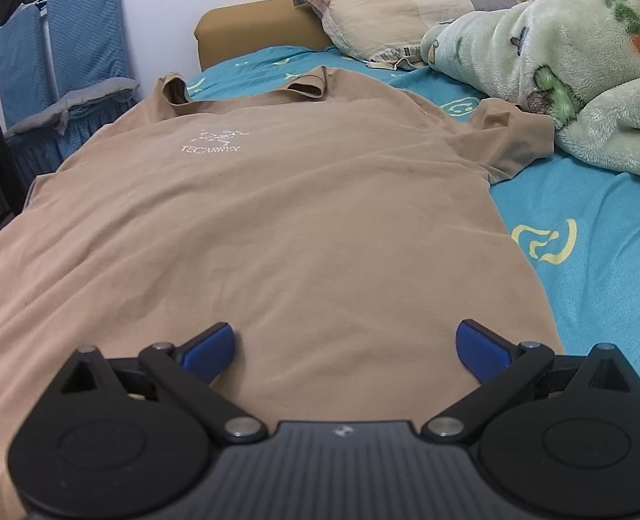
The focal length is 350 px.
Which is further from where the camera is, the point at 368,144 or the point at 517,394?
the point at 368,144

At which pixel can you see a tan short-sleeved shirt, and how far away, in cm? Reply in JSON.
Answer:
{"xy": [265, 236], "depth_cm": 19.8}

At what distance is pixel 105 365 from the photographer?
2.91 inches

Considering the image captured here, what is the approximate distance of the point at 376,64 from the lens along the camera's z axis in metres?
0.648

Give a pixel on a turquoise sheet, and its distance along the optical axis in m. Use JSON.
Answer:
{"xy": [620, 254], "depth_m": 0.192}

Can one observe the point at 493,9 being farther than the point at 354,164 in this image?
Yes

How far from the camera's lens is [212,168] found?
266mm

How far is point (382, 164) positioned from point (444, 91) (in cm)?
40.3

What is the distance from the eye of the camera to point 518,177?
294 mm

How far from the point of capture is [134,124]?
0.408 m

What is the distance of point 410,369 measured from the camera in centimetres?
13.5

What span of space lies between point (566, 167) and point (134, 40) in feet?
4.488

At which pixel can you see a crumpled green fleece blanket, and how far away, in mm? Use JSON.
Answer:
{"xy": [596, 72], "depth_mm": 238}

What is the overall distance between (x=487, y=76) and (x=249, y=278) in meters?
0.423

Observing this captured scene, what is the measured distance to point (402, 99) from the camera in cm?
37.7

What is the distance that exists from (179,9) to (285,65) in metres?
0.649

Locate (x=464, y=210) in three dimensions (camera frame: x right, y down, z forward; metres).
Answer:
(0.097, -0.033, 0.219)

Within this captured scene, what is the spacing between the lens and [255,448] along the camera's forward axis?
0.053 m

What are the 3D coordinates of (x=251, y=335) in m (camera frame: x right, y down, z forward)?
(-0.031, 0.034, 0.152)

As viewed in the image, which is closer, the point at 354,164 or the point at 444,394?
the point at 444,394
